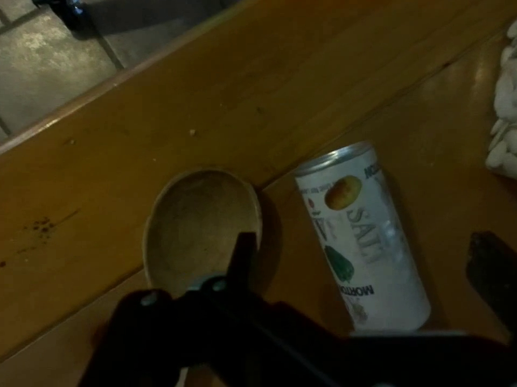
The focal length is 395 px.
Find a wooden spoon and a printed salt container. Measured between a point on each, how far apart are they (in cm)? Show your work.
Wooden spoon: at (196, 225), depth: about 19.1 cm
Printed salt container: at (369, 237), depth: about 17.4 cm
Offset in the image plane: about 8.0 cm
Depth offset = 19.1 - 17.4 = 1.7 cm
Straight-line distance = sqrt(offset in the image plane^2 + depth offset^2) = sqrt(8.0^2 + 1.7^2) = 8.2 cm
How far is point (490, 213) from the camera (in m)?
0.230
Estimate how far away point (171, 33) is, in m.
0.991
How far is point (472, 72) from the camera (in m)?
0.220
